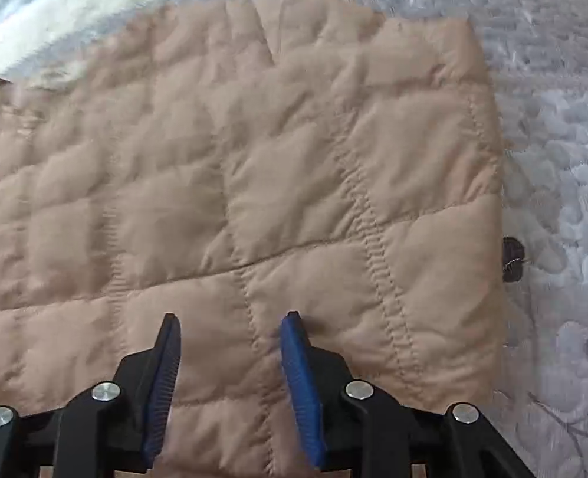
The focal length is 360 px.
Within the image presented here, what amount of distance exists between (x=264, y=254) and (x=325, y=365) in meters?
0.052

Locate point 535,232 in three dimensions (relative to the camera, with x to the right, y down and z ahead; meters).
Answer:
(0.117, -0.002, 0.145)

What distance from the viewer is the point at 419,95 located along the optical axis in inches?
5.21

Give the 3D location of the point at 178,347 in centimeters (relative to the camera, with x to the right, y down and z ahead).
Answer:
(-3.6, 3.5, 10.7)

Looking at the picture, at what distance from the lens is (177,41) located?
0.656 feet

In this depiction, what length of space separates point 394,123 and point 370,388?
0.317 feet

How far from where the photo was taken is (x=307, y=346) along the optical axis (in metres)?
0.101

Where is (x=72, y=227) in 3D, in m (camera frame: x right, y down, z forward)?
(-0.100, -0.005, 0.142)

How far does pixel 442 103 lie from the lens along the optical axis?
5.09 inches

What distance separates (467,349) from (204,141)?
0.131 m

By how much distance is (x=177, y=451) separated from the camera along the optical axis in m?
0.116

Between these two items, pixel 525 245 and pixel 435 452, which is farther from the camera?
pixel 525 245

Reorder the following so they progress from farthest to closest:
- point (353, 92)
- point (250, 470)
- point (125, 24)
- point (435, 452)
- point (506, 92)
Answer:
point (125, 24) → point (506, 92) → point (353, 92) → point (250, 470) → point (435, 452)

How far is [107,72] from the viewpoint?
209mm

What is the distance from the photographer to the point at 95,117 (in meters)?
0.192

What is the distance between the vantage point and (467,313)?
0.356ft

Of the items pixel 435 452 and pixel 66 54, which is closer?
pixel 435 452

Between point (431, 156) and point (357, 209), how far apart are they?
35mm

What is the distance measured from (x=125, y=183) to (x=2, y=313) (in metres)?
0.097

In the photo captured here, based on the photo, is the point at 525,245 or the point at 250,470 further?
the point at 525,245

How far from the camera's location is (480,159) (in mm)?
122

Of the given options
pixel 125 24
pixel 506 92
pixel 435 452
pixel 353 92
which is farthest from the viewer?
pixel 125 24

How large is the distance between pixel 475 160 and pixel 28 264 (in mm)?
202
